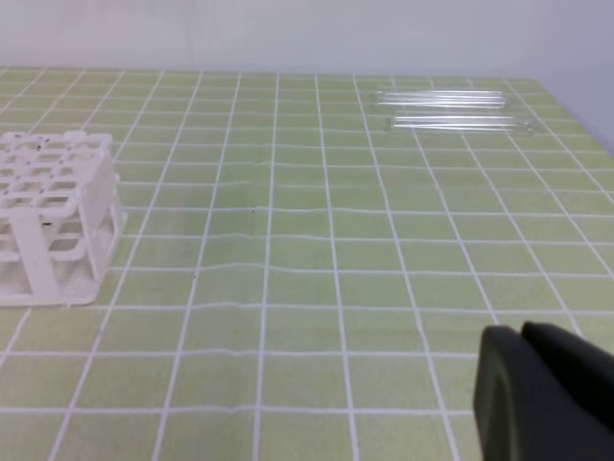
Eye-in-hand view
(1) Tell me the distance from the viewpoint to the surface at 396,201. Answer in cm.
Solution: 48.2 cm.
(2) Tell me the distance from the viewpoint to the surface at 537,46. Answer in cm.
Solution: 73.8 cm.
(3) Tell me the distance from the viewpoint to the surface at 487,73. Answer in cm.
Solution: 75.8 cm.
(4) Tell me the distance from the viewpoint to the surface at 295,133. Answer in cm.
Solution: 59.0 cm.
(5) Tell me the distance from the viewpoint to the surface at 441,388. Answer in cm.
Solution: 31.4 cm.
